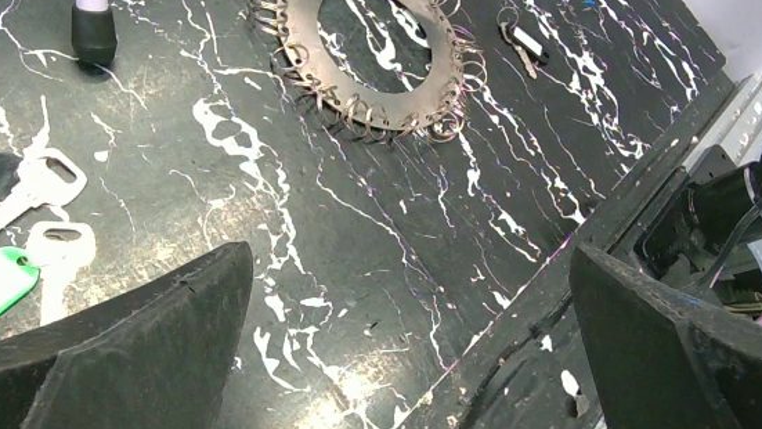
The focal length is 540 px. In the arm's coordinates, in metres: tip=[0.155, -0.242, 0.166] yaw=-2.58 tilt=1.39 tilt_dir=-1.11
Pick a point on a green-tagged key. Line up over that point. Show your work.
Green-tagged key: at (10, 277)
Going straight down, the gripper lands at: (261, 353)
Gap right in the picture ≈ -0.108 m
Gap up in the picture ≈ 0.017 m
Picture right, in the arm's axes = (cos(yaw), sin(yaw)) = (cos(-2.58), sin(-2.58)) = (-0.846, -0.533)
Picture up, in the arm's axes = (-sin(yaw), cos(yaw)) = (0.533, -0.846)
Move = gap right × picture right + gap up × picture up = -0.108 × (-0.846, -0.533) + 0.017 × (0.533, -0.846) = (0.100, 0.043) m
Goal = tip + move = (0.155, -0.242) + (0.100, 0.043) = (0.255, -0.199) m
Distance to move = √(0.100² + 0.043²) = 0.109 m
Lined up before the move (within 0.02 m)? 0.109 ≥ 0.02, so no
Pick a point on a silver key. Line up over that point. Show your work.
Silver key: at (42, 187)
Going straight down, the gripper lands at: (261, 353)
Gap right in the picture ≈ -0.109 m
Gap up in the picture ≈ 0.059 m
Picture right, in the arm's axes = (cos(yaw), sin(yaw)) = (cos(-2.58), sin(-2.58)) = (-0.846, -0.533)
Picture up, in the arm's axes = (-sin(yaw), cos(yaw)) = (0.533, -0.846)
Move = gap right × picture right + gap up × picture up = -0.109 × (-0.846, -0.533) + 0.059 × (0.533, -0.846) = (0.124, 0.008) m
Goal = tip + move = (0.155, -0.242) + (0.124, 0.008) = (0.279, -0.234) m
Distance to move = √(0.124² + 0.008²) = 0.124 m
Lined up before the move (within 0.02 m)? 0.124 ≥ 0.02, so no
